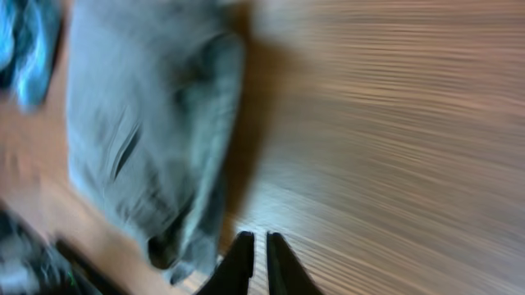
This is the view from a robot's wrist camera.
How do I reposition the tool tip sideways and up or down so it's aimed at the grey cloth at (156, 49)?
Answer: 95 mm to the left and 52 mm up, then it's aligned.
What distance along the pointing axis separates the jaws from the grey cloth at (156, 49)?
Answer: 181 mm from the fingertips.
